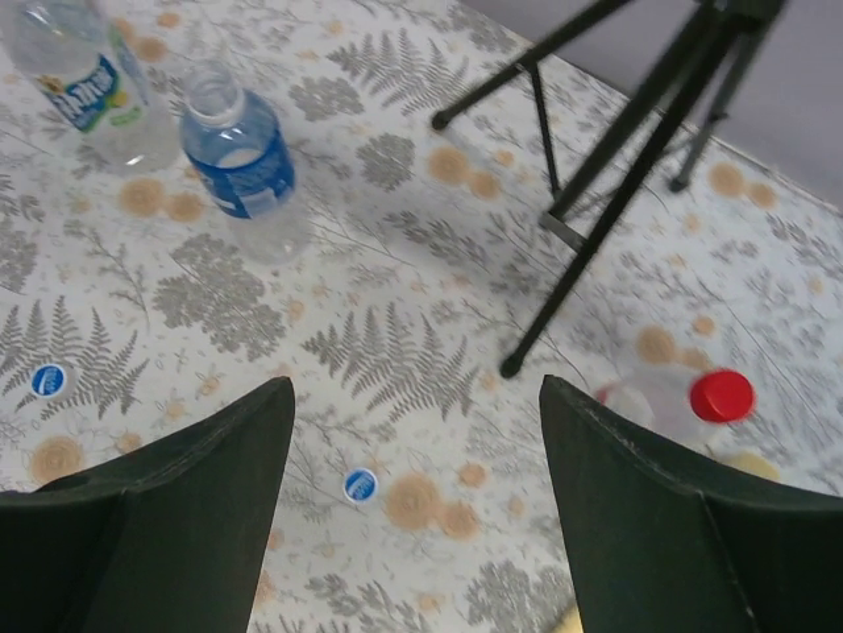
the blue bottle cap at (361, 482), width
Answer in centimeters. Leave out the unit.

2.7

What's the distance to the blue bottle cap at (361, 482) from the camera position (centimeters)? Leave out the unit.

41.9

